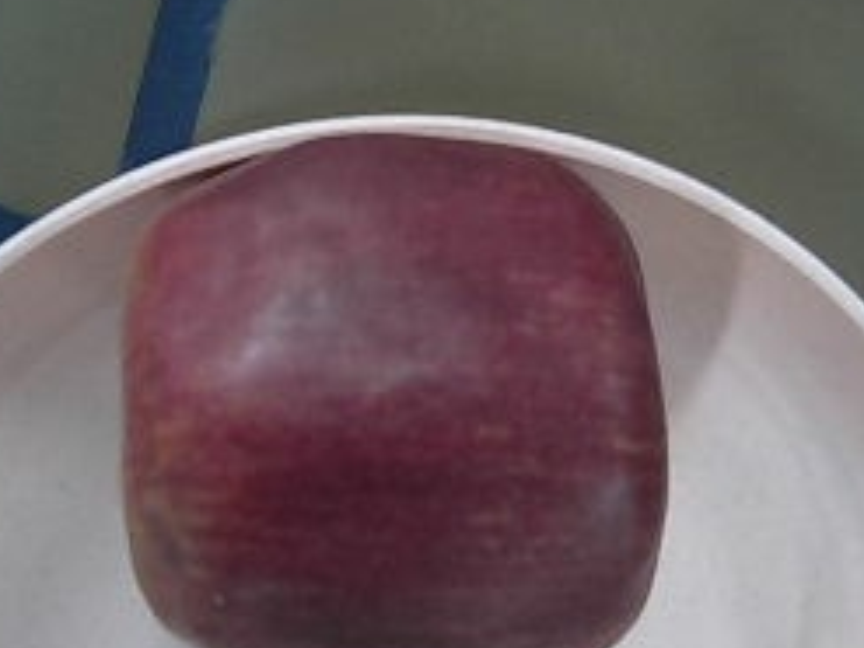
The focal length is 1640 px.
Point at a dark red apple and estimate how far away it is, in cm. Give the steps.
Position in the image: (390, 366)
Opposite edges: (127, 415), (662, 415)
Span in the image = 662 - 127 = 535 px
Real span ≈ 6.5 cm
Distance = focal length * real span / span in the image = 1640 * 6.5 / 535 = 19.9 cm
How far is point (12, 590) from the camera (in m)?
0.267
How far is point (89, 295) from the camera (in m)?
0.245
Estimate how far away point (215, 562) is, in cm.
19.6
